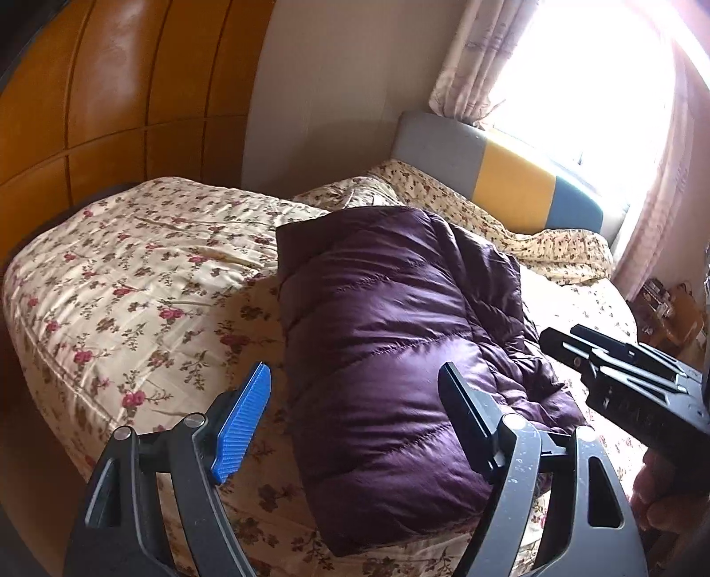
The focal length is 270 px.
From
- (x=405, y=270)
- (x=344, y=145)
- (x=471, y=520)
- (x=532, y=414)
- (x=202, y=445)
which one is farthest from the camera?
(x=344, y=145)

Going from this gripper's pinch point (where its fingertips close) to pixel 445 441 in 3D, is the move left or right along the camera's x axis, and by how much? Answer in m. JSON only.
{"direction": "right", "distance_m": 0.048}

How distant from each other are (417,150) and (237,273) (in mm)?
1010

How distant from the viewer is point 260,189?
175.3 centimetres

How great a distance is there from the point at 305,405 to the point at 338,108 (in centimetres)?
164.6

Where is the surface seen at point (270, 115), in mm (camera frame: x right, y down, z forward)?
(-550, -1198, 1461)

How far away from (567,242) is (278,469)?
1412 mm

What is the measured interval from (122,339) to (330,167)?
1.553 metres

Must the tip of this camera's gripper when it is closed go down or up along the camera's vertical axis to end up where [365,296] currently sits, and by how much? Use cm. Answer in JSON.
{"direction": "up", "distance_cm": 3.6}

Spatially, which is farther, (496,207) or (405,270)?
(496,207)

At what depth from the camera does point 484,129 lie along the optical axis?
104.2 centimetres

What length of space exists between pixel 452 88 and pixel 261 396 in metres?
1.434

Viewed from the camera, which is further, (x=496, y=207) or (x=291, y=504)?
(x=496, y=207)

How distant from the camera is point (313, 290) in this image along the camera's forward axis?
21.0 cm

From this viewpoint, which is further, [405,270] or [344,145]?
[344,145]

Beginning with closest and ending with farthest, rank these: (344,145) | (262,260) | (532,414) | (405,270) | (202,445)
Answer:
(202,445)
(532,414)
(405,270)
(262,260)
(344,145)

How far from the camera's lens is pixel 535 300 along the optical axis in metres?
0.521

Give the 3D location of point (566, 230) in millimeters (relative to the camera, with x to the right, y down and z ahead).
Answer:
(1022, -325, 1000)

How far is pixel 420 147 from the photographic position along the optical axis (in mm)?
1038

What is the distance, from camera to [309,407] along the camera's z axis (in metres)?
0.160

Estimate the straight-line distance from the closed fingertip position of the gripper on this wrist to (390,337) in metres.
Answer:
0.051

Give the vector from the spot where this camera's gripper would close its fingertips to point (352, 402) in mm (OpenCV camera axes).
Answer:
(-1, 23, 14)

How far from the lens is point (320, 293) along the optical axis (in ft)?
0.673

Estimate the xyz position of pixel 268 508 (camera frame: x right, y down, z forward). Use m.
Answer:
(-0.062, 0.154, 0.150)

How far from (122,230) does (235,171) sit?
1564mm

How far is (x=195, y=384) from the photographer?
0.211m

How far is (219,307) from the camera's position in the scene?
0.301m
